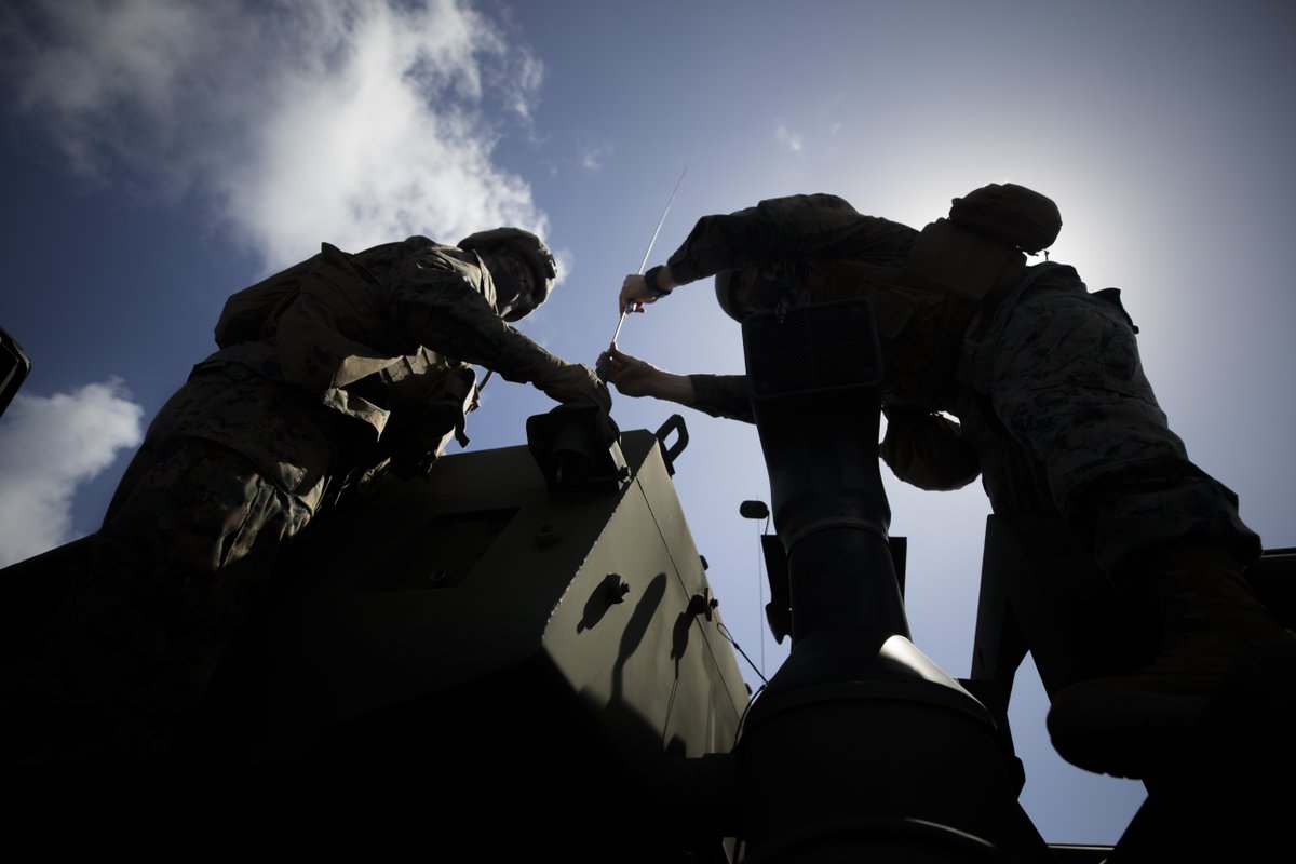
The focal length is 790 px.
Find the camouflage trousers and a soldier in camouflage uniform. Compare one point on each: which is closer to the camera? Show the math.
Camouflage trousers: at (1087, 428), depth ≈ 126.5 cm
Soldier in camouflage uniform: at (1010, 423), depth ≈ 143.9 cm
Comparison: 126.5 < 143.9
Closer: camouflage trousers
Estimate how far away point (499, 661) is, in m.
1.102
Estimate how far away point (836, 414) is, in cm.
160.4
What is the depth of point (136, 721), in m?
1.196
